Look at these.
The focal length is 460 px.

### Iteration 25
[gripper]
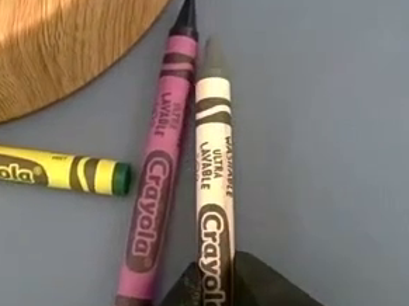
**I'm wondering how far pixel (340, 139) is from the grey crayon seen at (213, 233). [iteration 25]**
43 millimeters


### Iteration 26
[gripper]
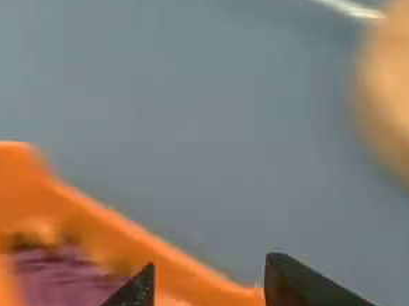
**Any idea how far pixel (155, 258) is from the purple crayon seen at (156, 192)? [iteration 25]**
16 millimeters

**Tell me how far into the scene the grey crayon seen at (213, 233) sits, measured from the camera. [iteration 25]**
101 millimeters

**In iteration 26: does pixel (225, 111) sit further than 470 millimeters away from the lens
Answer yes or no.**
No

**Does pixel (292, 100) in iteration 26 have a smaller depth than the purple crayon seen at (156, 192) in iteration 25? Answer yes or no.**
No

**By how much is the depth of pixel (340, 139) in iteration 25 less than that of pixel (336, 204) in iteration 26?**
112 millimeters

